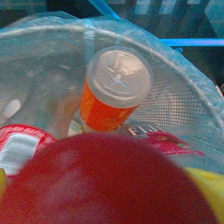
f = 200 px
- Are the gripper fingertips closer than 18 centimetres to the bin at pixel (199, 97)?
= yes
